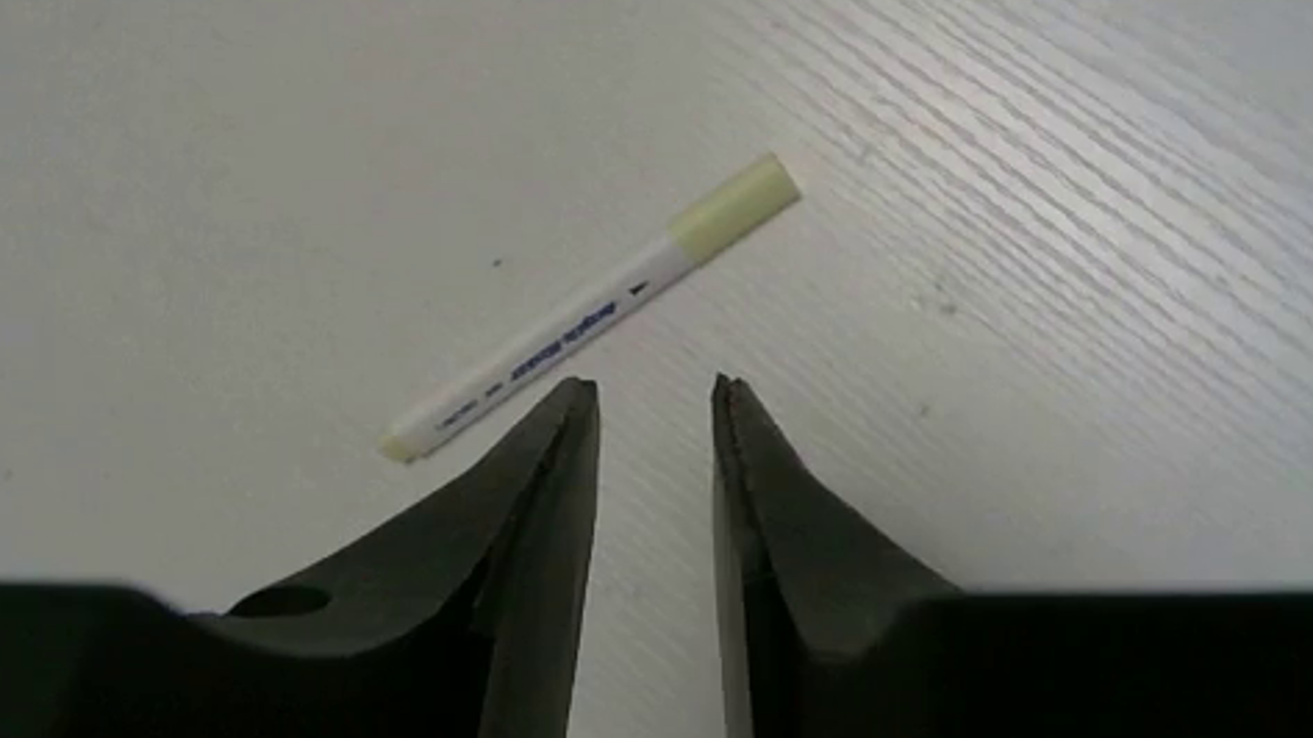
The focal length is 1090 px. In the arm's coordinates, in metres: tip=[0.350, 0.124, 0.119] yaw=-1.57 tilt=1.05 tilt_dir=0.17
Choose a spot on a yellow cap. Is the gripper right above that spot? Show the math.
Yellow cap: pixel (764, 187)
Where the gripper would land: (806, 419)
Error right in the picture ≈ -0.008 m
Error up in the picture ≈ 0.054 m
Picture right, in the arm's axes = (cos(yaw), sin(yaw)) = (cos(-1.57), sin(-1.57)) = (0.001, -1.000)
Picture up, in the arm's axes = (-sin(yaw), cos(yaw)) = (1.000, 0.001)
Move = error right · picture right + error up · picture up = -0.008 · (0.001, -1.000) + 0.054 · (1.000, 0.001) = (0.054, 0.008) m
New position = tip + move = (0.350, 0.124) + (0.054, 0.008) = (0.404, 0.132) m
Length of the move = √(0.054² + 0.008²) = 0.055 m
Lined up (within 0.02 m)? 0.055 ≥ 0.02, so no
